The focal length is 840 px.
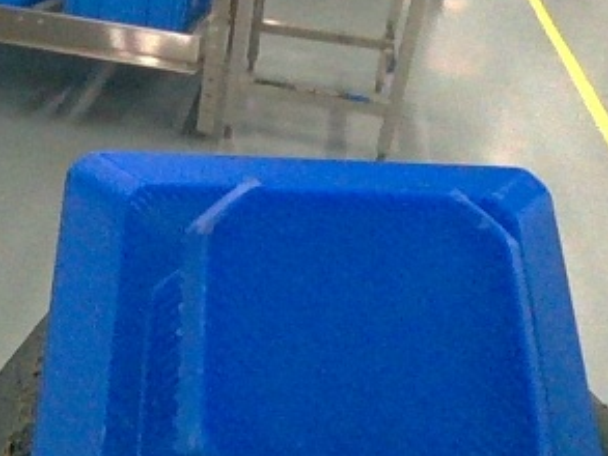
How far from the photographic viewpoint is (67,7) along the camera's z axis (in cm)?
212.5

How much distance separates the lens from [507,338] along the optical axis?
0.228ft

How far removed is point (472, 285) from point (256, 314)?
0.059ft

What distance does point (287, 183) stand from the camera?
6.9 cm

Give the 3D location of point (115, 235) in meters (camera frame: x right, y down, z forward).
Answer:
(-0.015, 0.001, 0.067)

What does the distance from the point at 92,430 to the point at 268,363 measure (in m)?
0.014

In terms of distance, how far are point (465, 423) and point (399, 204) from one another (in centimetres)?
1.8

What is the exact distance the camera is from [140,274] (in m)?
0.067

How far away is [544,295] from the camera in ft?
0.237

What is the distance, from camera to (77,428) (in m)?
0.065

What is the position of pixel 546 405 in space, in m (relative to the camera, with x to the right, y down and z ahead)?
(0.018, 0.014, 0.069)

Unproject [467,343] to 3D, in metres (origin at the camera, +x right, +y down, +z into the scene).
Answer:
(0.013, 0.009, 0.069)

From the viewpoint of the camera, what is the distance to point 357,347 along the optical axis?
0.067m

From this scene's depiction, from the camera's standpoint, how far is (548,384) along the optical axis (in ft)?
0.228

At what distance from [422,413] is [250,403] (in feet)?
0.044

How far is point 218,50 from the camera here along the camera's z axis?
7.512ft
